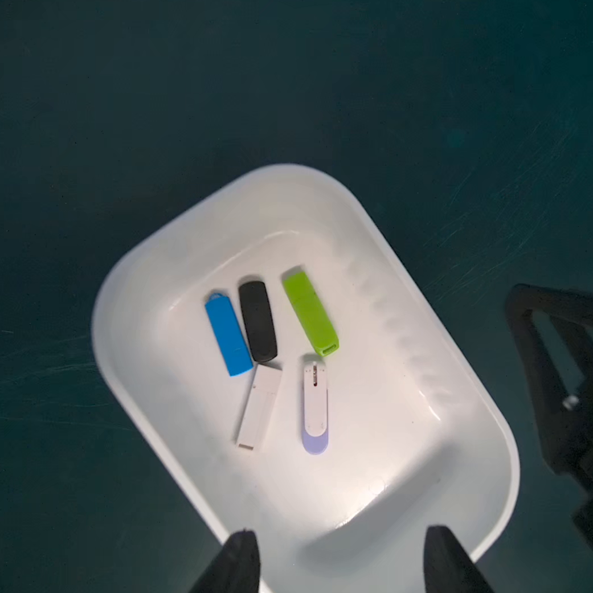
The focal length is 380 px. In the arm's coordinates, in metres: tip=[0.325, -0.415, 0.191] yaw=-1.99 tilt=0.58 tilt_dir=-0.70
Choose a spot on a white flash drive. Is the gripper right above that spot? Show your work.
White flash drive: at (314, 415)
Where the gripper would land: (302, 404)
Offset right in the picture ≈ 0.008 m
Offset up in the picture ≈ -0.008 m
Picture right, in the arm's axes = (cos(yaw), sin(yaw)) = (cos(-1.99), sin(-1.99)) = (-0.407, -0.913)
Picture up, in the arm's axes = (-sin(yaw), cos(yaw)) = (0.913, -0.407)
Move = offset right · picture right + offset up · picture up = 0.008 · (-0.407, -0.913) + (-0.008) · (0.913, -0.407) = (-0.011, -0.004) m
New position = tip + move = (0.325, -0.415) + (-0.011, -0.004) = (0.314, -0.419) m
Distance to move = √((-0.011)² + (-0.004)²) = 0.012 m
Lined up (within 0.02 m)? 0.012 < 0.02, so yes
